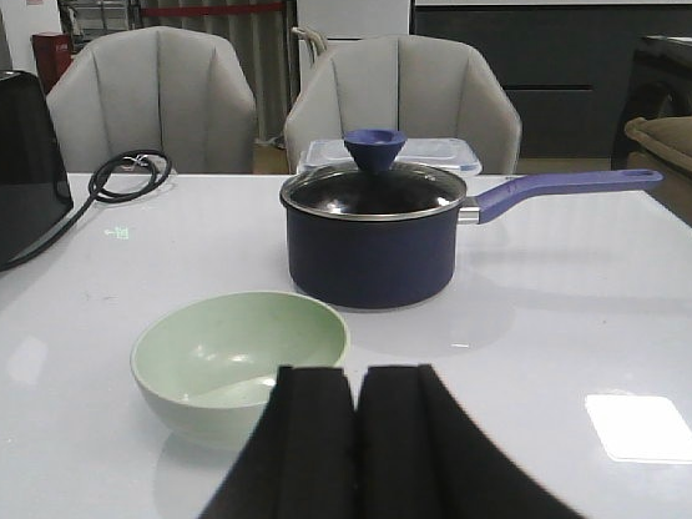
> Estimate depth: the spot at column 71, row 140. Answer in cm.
Roughly 143.8 cm from the viewpoint.
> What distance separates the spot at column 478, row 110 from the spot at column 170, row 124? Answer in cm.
It's about 78.2 cm.
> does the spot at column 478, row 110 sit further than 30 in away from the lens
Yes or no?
Yes.
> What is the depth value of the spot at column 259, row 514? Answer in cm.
The spot at column 259, row 514 sits about 7.7 cm away.
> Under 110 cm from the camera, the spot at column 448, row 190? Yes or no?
Yes.
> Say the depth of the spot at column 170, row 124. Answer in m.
Its depth is about 1.566 m.
